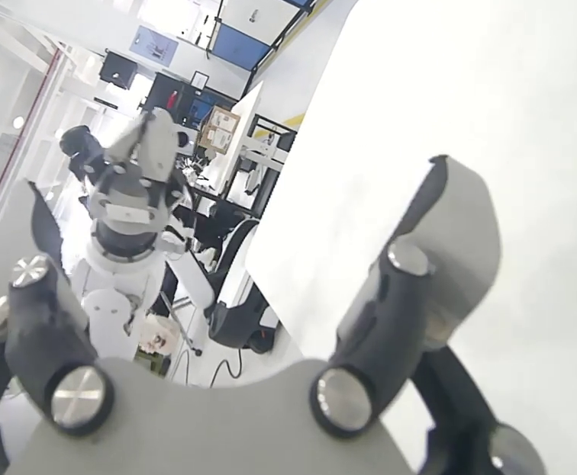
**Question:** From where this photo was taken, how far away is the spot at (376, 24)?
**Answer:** Roughly 51.9 cm from the viewpoint.

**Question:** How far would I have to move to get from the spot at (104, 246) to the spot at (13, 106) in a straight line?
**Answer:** Somewhere around 710.9 cm.

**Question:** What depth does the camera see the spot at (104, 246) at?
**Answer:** About 32.4 cm from the camera.

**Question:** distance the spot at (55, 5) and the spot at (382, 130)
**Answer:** Estimated: 582.0 cm.

